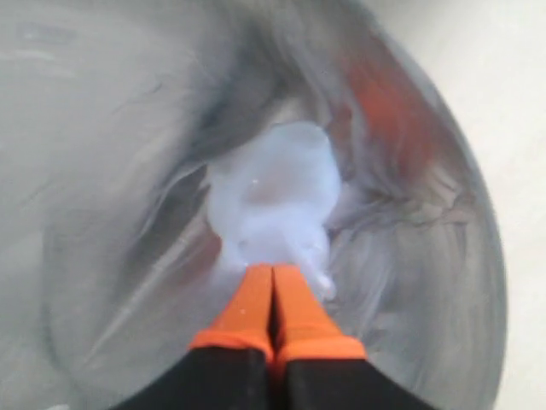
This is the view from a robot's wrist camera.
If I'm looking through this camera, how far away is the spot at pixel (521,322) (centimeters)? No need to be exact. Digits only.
15
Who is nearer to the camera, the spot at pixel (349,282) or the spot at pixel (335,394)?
spot at pixel (335,394)
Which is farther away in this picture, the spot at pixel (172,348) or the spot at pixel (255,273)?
spot at pixel (172,348)
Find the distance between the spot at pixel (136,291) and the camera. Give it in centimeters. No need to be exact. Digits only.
13
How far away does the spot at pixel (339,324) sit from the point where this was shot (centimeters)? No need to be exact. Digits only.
14
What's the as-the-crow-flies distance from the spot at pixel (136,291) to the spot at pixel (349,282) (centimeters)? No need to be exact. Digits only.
7
